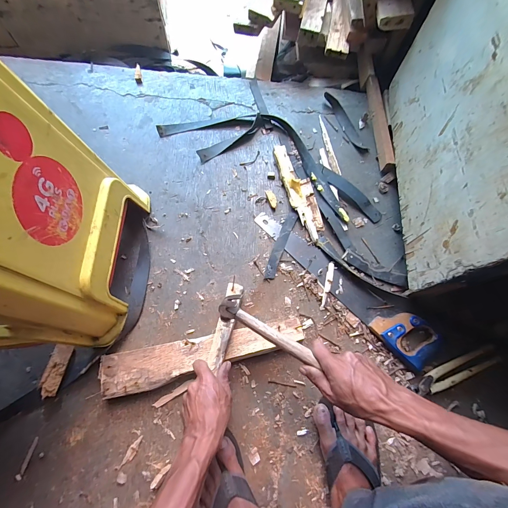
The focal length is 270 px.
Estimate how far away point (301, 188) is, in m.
0.67
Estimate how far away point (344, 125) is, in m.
0.74
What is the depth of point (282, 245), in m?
0.65
